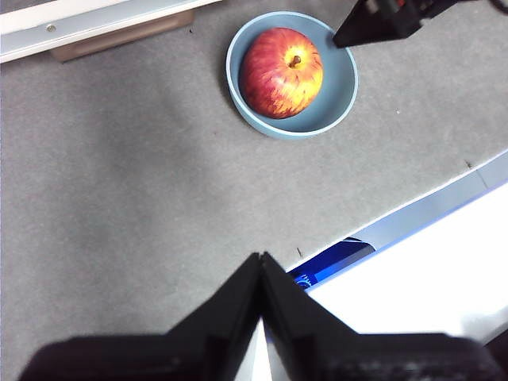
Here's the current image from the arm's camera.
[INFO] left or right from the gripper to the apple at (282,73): right
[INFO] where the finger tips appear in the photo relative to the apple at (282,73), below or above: below
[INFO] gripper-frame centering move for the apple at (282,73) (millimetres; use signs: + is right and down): (18, -57)
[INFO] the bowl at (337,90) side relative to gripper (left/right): right
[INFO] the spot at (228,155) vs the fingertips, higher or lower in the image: higher
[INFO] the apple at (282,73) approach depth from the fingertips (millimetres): 215
